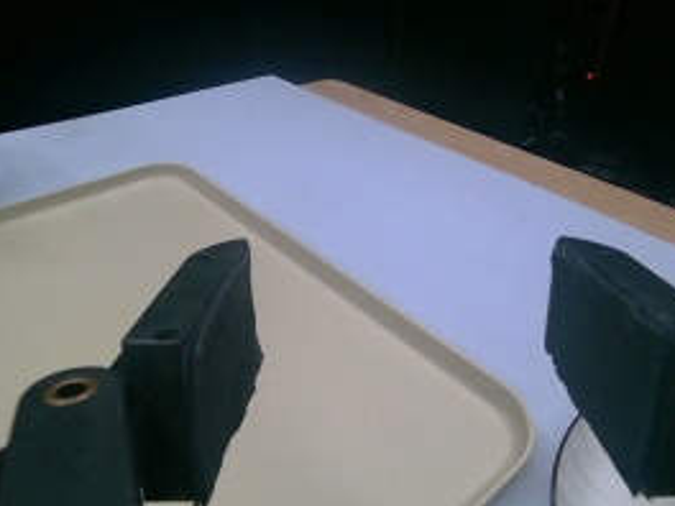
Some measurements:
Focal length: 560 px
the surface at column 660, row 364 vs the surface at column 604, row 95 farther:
the surface at column 604, row 95
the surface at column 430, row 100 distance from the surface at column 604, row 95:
27 inches
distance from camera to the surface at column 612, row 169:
80 inches
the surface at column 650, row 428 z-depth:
3 inches
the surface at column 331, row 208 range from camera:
18 inches
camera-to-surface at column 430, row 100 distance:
72 inches
